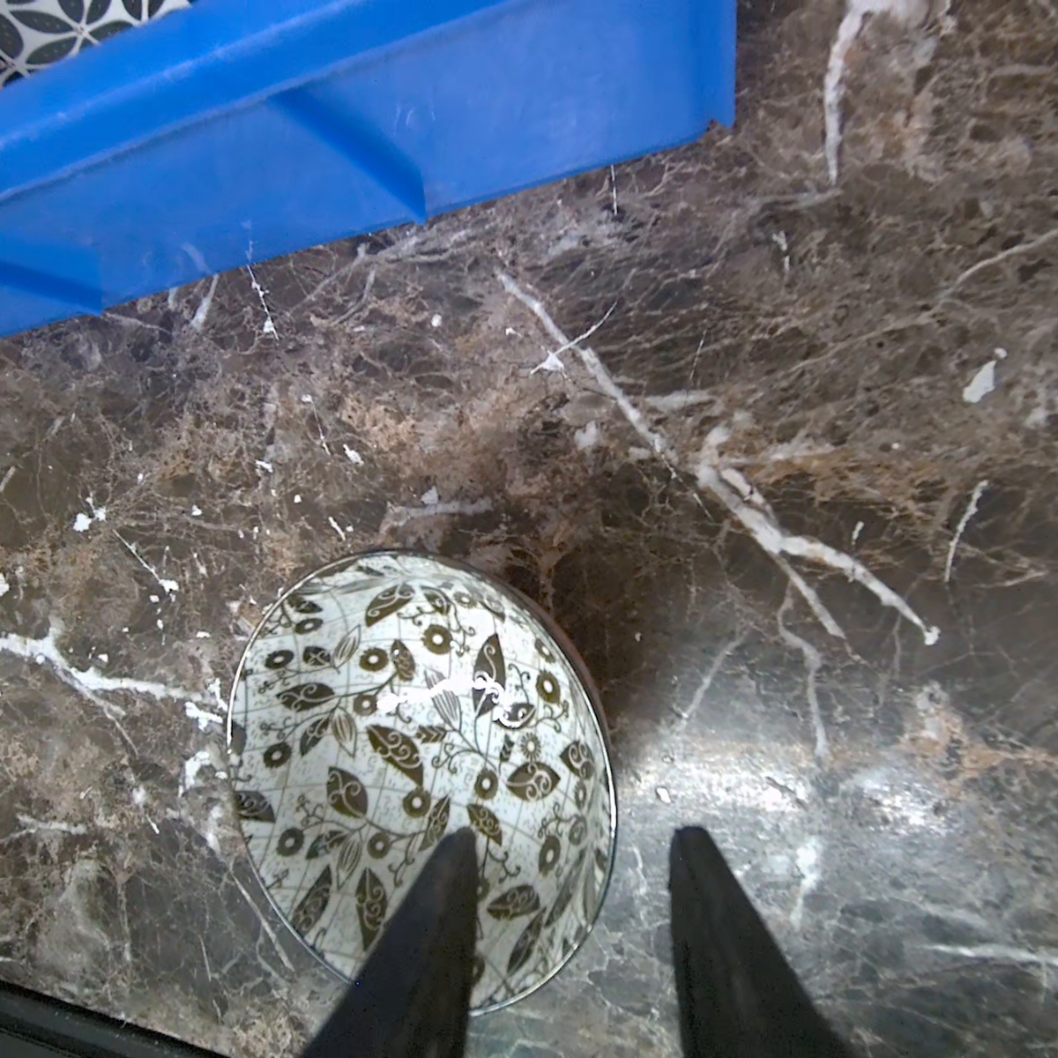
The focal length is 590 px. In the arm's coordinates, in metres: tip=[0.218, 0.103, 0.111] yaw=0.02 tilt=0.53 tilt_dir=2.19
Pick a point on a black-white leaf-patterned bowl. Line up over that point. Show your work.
Black-white leaf-patterned bowl: pixel (413, 711)
Where the gripper would land: (668, 678)
Error right in the picture ≈ -0.088 m
Error up in the picture ≈ -0.015 m
Picture right, in the arm's axes = (cos(yaw), sin(yaw)) = (cos(0.02), sin(0.02)) = (1.000, 0.020)
Picture up, in the arm's axes = (-sin(yaw), cos(yaw)) = (-0.020, 1.000)
Move = error right · picture right + error up · picture up = -0.088 · (1.000, 0.020) + (-0.015) · (-0.020, 1.000) = (-0.088, -0.017) m
New position = tip + move = (0.218, 0.103) + (-0.088, -0.017) = (0.130, 0.086) m
Length of the move = √((-0.088)² + (-0.017)²) = 0.090 m
Lined up before moving (within 0.02 m)? 0.090 ≥ 0.02, so no
